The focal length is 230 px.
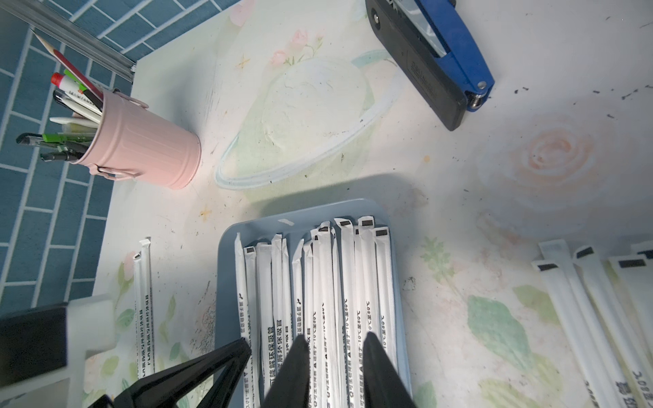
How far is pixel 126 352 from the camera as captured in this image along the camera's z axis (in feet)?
1.190

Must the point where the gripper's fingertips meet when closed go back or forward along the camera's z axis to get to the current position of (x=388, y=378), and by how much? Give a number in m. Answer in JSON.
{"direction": "back", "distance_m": 0.027}

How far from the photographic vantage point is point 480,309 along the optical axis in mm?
178

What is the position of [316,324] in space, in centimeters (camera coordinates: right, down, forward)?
(-1.1, 10.1, 21.9)

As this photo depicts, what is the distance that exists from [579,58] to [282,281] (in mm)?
309

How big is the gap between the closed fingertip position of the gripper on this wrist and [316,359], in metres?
0.142

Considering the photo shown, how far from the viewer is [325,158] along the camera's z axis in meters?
0.261

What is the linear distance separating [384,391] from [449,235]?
0.524 ft

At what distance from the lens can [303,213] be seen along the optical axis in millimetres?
222

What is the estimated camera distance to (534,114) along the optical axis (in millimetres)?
184

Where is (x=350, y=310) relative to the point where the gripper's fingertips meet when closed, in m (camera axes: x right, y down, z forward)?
(0.019, 0.034, 0.114)

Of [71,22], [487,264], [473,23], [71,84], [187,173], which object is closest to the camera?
[487,264]

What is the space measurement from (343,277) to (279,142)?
7.07 inches

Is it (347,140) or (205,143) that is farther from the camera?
(205,143)

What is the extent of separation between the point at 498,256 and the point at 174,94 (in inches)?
21.44

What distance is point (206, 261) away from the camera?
31.8cm

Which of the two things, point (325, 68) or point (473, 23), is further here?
point (325, 68)

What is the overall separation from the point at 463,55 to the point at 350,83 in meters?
0.116

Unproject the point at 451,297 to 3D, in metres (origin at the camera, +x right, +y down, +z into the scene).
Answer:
(0.100, 0.066, 0.187)

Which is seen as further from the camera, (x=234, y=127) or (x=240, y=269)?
(x=234, y=127)

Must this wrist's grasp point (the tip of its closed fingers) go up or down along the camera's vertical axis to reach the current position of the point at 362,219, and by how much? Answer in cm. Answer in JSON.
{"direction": "up", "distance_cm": 4.3}

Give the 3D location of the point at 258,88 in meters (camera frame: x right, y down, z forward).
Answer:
(-0.101, -0.166, 0.332)

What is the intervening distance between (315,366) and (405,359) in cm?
8.3

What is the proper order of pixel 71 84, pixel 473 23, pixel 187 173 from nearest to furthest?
pixel 473 23 → pixel 71 84 → pixel 187 173

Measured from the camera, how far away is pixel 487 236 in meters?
0.183

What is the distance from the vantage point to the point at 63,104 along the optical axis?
0.884 ft

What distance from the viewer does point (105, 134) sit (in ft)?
0.855
